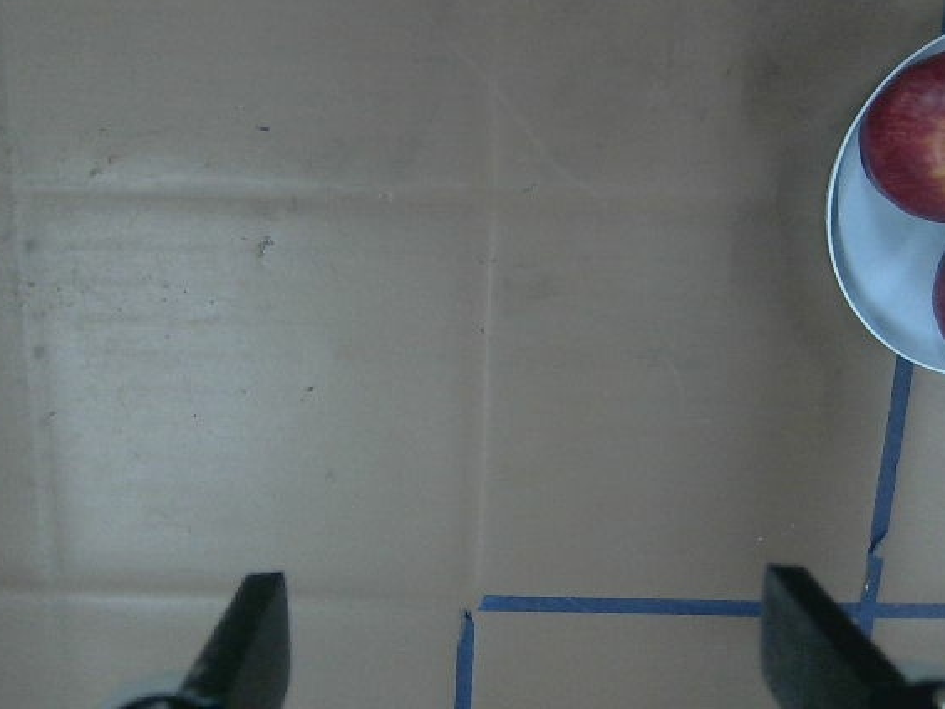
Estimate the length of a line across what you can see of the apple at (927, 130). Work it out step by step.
Physical span ≈ 7.3 cm
Edges: (927, 57), (927, 218)
Span in the image = 218 - 57 = 161 px
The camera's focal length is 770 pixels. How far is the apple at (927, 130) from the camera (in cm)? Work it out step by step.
Distance = focal length · physical span / span in the image = 770 · 7.3 / 161 = 34.9 cm
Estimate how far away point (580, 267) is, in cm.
41.8
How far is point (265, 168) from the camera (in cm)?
40.7
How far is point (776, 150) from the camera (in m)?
0.406
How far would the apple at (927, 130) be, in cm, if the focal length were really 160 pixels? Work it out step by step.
Distance = focal length · physical span / span in the image = 160 · 7.3 / 161 = 7.3 cm
